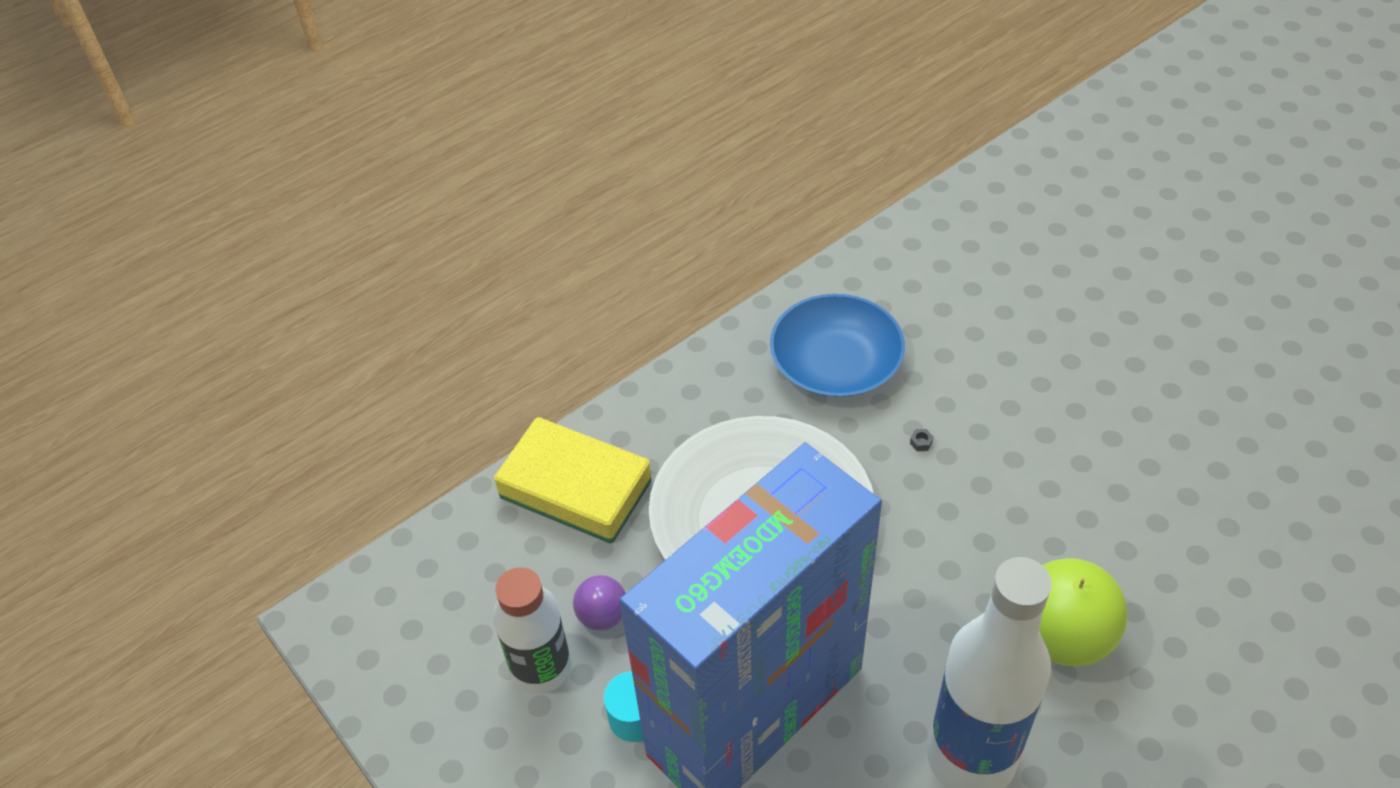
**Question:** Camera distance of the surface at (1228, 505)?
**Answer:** 1017 mm

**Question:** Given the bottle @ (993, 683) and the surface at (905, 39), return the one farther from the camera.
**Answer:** The surface at (905, 39)

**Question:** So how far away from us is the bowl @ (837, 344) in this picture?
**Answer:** 1128 mm

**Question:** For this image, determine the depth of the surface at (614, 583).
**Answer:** 955 mm

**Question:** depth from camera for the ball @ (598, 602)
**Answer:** 943 mm

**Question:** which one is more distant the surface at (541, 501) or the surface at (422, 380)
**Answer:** The surface at (422, 380)

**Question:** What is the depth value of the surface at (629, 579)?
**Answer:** 997 mm

